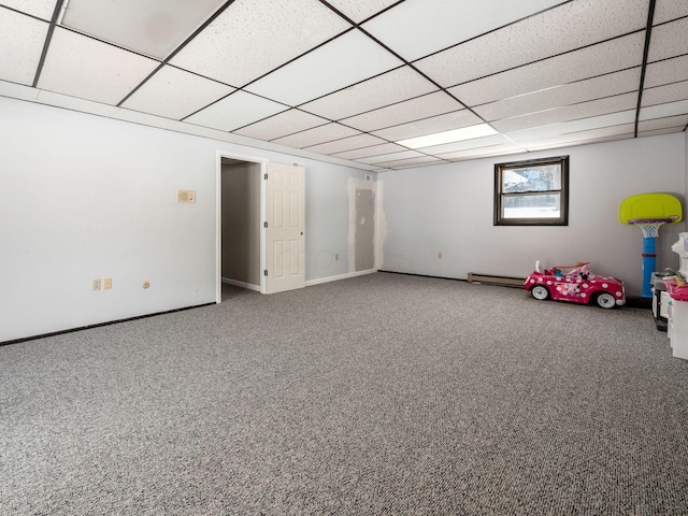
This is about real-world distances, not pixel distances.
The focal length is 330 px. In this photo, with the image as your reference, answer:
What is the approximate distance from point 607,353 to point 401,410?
2058 millimetres

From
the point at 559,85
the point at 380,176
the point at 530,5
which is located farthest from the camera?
the point at 380,176

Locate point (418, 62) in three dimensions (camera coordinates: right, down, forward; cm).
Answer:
(54, -141, 238)

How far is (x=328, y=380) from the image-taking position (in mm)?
2336

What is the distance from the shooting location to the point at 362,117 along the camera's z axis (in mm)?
3562

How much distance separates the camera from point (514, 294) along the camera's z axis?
16.7 ft

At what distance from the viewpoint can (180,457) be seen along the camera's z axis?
5.11 feet

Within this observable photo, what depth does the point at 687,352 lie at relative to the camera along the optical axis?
8.56ft

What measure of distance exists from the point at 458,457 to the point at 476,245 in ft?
16.4

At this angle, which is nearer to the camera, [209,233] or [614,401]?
[614,401]

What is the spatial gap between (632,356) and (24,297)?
5437 millimetres

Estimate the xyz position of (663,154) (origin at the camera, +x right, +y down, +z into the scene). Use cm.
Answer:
(422, -137, 434)

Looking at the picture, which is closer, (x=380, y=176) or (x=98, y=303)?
(x=98, y=303)

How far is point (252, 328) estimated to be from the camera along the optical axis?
3492 millimetres

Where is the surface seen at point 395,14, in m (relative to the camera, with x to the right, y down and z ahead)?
(0.28, -1.36, 1.84)

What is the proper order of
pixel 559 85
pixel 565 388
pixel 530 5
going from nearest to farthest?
pixel 530 5 → pixel 565 388 → pixel 559 85

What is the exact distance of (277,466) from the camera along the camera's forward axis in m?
1.50

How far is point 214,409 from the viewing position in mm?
1970

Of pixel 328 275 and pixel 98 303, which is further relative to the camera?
pixel 328 275

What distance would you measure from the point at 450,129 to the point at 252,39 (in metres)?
2.72

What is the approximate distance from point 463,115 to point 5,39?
12.1 ft

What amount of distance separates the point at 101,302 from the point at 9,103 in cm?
202

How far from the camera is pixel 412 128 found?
395 cm
